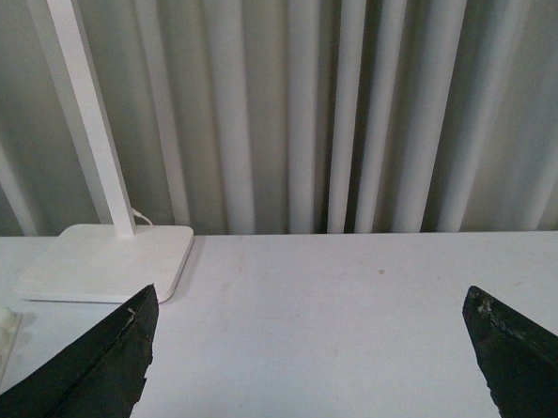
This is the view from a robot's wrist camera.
- line length the surface at <490, 207> to the surface at <443, 163>: 5.5 in
- depth to the surface at <490, 207>: 25.3 in
- distance from camera to the surface at <248, 167>: 22.8 in
- sensor-to-surface at <443, 163> distance: 23.0 in
- the surface at <407, 395> z distance from camera: 13.9 in
- the surface at <89, 87> range from camera: 17.2 in
- the surface at <318, 209> camera depth: 24.8 in
